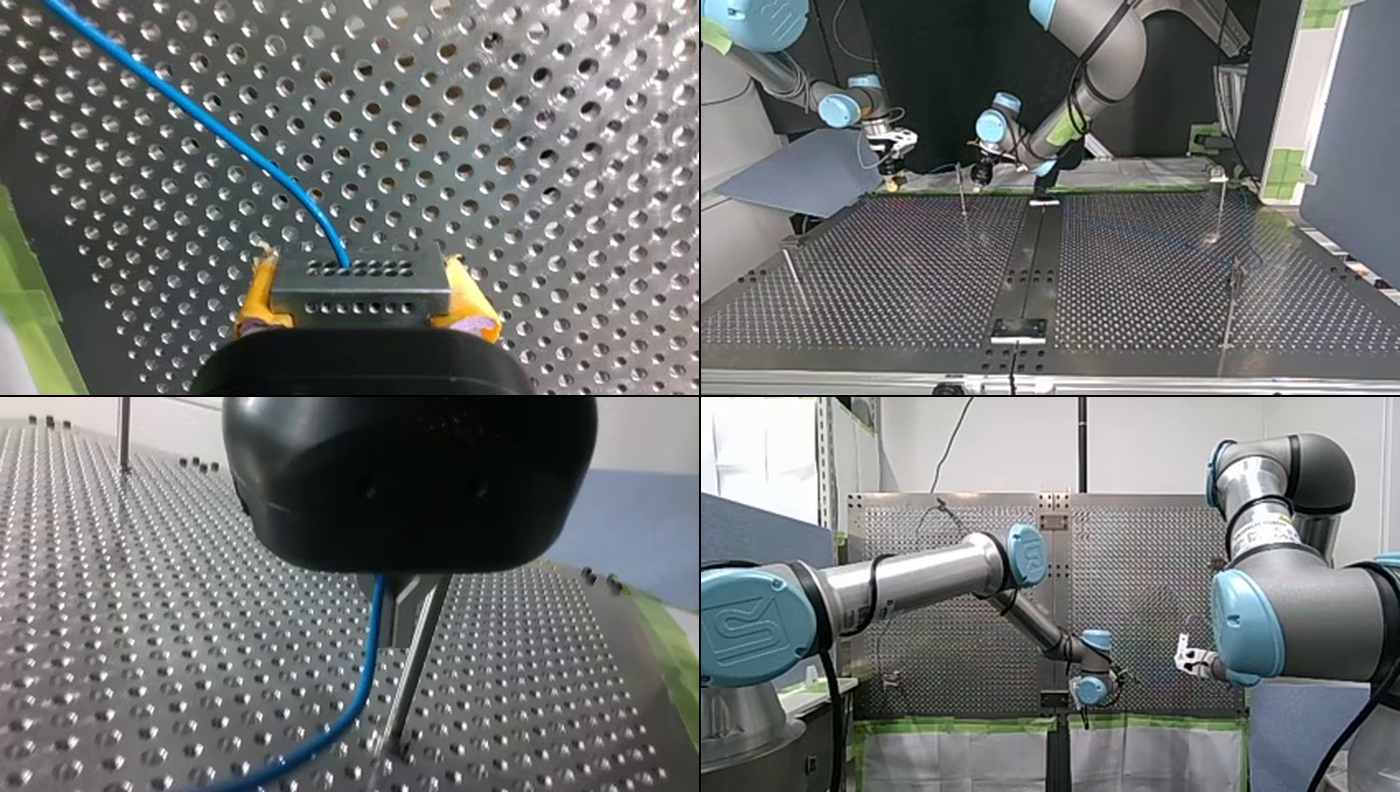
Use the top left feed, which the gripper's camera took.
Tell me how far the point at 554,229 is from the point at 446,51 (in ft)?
0.36

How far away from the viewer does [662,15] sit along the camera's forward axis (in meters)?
0.21

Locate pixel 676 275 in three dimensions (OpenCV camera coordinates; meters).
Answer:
(0.171, 0.034, 0.262)

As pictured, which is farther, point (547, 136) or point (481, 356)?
point (547, 136)

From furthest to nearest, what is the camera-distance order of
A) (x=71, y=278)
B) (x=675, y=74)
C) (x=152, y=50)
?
(x=71, y=278) > (x=152, y=50) > (x=675, y=74)

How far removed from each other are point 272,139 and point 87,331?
0.632 feet

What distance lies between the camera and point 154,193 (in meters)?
0.28

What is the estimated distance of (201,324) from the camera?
317 mm

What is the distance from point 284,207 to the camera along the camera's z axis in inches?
10.91

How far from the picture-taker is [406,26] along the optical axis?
0.23 metres

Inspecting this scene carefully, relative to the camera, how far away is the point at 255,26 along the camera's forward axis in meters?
0.24

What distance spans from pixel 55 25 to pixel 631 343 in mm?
353

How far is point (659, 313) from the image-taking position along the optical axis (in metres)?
0.27

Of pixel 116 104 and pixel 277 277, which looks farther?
pixel 116 104

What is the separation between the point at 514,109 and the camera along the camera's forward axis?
0.24 meters

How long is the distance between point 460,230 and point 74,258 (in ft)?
0.77

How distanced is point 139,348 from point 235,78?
7.73 inches

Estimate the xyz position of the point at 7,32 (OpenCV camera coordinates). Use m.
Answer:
(-0.180, -0.094, 0.258)

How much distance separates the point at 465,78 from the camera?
236mm

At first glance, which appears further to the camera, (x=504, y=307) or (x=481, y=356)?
(x=504, y=307)

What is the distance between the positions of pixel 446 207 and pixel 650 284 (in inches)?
4.55

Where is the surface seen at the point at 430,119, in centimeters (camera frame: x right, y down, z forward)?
(4.0, -4.6, 24.8)

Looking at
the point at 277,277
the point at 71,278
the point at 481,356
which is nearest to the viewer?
the point at 481,356
